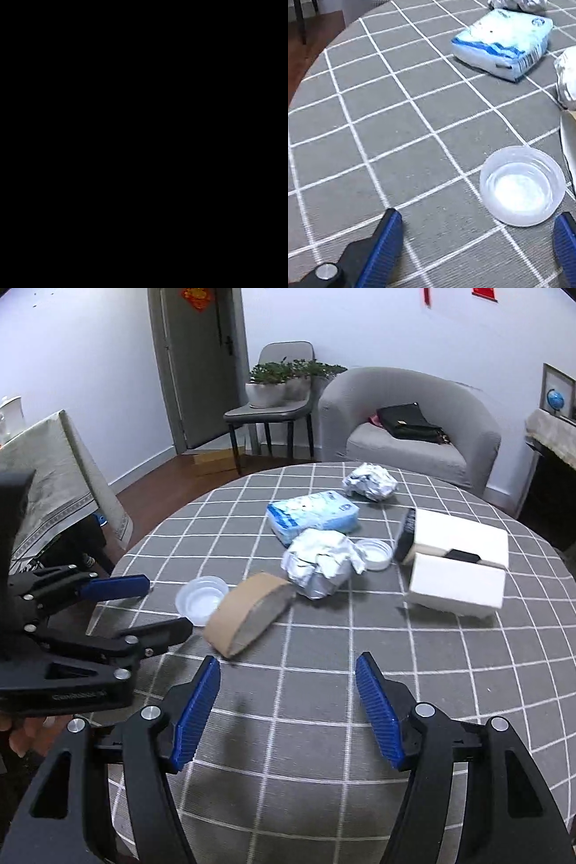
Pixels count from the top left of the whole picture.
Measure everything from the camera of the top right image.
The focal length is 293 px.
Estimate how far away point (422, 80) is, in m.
0.192
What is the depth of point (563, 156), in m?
0.157
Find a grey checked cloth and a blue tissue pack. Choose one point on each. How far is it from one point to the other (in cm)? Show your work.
Grey checked cloth: at (394, 120), depth: about 16.7 cm
Blue tissue pack: at (501, 44), depth: about 19.6 cm
Difference across the image: about 8.6 cm
Depth difference = 19.6 - 16.7 = 2.9 cm
Total distance = sqrt(difference across the image^2 + depth difference^2) = sqrt(8.6^2 + 2.9^2) = 9.1 cm
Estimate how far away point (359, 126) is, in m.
0.162
